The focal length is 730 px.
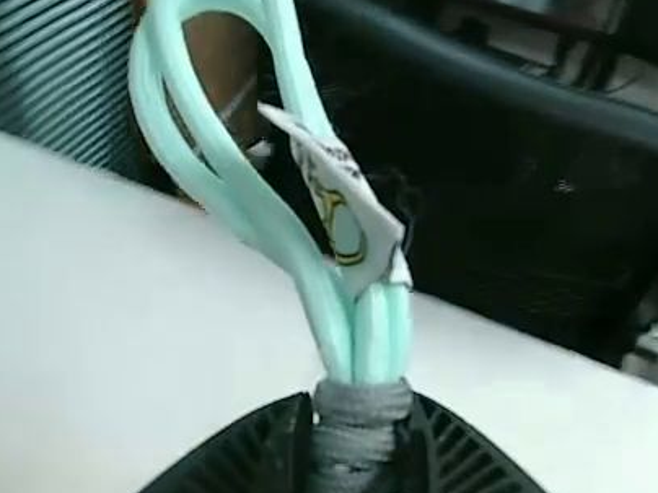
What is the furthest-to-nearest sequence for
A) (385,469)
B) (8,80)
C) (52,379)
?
1. (8,80)
2. (52,379)
3. (385,469)

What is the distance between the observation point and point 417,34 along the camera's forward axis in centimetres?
50.9

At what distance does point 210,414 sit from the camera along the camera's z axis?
47.7 centimetres

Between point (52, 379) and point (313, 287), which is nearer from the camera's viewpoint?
point (313, 287)

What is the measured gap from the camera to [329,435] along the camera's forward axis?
0.124 m

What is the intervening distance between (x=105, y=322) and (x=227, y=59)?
917 millimetres

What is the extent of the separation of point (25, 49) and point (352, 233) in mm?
1021

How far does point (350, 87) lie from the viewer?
58.8cm

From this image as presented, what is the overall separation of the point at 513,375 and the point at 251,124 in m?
1.069

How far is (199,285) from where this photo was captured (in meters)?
0.557

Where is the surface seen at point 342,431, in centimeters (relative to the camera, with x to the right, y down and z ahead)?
(0.2, 3.2, 12.5)

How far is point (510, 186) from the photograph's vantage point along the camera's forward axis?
581mm

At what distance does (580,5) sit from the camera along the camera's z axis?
1.166 m

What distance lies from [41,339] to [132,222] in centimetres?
13.0

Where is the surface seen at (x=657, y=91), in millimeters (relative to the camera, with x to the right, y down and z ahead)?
(738, -348, 1637)

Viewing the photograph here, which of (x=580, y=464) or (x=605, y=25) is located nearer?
(x=580, y=464)

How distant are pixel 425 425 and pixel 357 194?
0.041m

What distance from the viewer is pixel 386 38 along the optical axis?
1.694ft

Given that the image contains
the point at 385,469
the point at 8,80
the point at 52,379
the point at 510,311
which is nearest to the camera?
the point at 385,469

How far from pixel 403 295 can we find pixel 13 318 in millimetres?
446

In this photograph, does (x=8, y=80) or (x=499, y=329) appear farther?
(x=8, y=80)

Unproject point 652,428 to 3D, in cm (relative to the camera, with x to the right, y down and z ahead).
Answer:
(23.5, 13.2, 51.4)

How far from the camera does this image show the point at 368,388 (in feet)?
0.411
